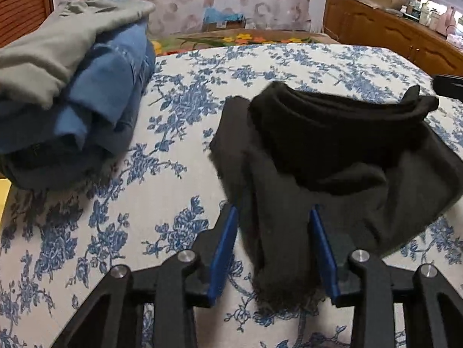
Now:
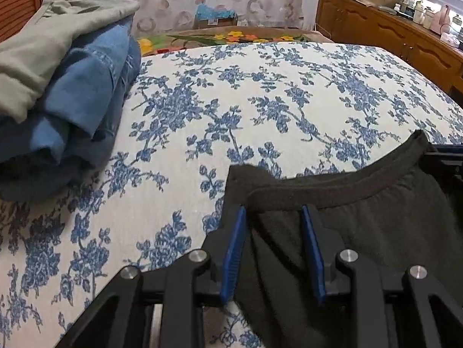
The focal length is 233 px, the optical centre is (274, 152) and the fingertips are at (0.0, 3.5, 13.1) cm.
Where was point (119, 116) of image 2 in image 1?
[137, 110]
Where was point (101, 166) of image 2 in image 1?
[120, 156]
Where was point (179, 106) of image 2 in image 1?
[195, 102]
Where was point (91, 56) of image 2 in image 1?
[114, 52]
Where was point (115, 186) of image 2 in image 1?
[134, 174]
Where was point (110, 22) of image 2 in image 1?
[129, 21]
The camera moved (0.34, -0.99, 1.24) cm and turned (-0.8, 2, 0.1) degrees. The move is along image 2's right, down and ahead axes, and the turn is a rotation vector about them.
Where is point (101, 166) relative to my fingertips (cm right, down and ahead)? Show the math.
Match in image 1: (120, 156)
Lens distortion: too large to triangulate
Depth: about 15.5 cm
Right of the camera: about -14.5 cm
Down from the camera: about 1.2 cm
Offset = (right, down, depth) - fingertips = (-14.5, 1.2, 15.5) - (0.0, 3.5, 13.1) = (-14.5, -2.3, 2.4) cm
Between the fingers? no
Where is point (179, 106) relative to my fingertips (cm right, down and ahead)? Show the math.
Match in image 1: (195, 102)
Lens distortion: small
Corrected for the turn = (195, 102) rotated by (0.8, -2, -0.1) degrees = (185, 98)
Disparity in y = 98 - 106 = -8 px, too small to triangulate
Depth: about 21.8 cm
Right of the camera: about -9.6 cm
Down from the camera: about -4.6 cm
Offset = (right, down, depth) - fingertips = (-9.6, -4.6, 21.8) - (0.0, 3.5, 13.1) = (-9.6, -8.1, 8.7) cm
Between the fingers? no
